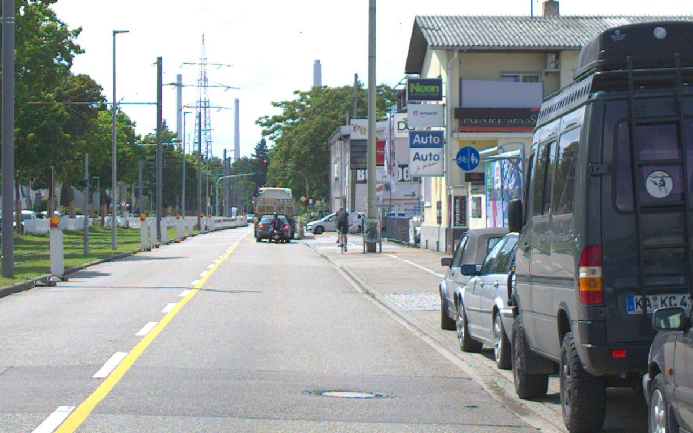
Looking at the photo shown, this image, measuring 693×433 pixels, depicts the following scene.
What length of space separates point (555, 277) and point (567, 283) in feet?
2.66

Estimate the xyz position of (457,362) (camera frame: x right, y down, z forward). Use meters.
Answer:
(1.18, 1.53, 21.11)

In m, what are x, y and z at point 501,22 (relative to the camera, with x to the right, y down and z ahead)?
(5.67, -7.05, 73.11)

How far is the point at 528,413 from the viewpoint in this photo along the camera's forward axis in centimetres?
1586

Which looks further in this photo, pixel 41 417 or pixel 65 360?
pixel 65 360

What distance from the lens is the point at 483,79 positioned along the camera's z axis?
69.0 m

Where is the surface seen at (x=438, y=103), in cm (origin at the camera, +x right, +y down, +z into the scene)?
(319, -390, 6921)

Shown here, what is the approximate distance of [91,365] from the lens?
18.6m

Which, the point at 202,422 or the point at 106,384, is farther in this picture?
the point at 106,384

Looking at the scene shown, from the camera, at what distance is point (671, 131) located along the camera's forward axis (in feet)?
54.4

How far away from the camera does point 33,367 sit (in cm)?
1856

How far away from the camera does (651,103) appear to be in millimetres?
13317

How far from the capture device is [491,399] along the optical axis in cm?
1677

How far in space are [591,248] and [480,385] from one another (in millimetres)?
4751

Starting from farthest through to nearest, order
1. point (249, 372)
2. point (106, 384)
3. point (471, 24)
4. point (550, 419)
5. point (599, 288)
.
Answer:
point (471, 24)
point (249, 372)
point (106, 384)
point (550, 419)
point (599, 288)

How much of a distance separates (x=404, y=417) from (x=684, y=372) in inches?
150

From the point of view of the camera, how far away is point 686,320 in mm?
10727

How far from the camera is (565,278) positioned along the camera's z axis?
1493 centimetres

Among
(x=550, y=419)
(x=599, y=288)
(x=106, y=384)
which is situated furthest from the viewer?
(x=106, y=384)

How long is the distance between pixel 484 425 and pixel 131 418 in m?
2.58

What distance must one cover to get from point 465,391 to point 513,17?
5833cm

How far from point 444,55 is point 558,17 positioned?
5.13 metres

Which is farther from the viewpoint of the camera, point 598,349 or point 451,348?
point 451,348
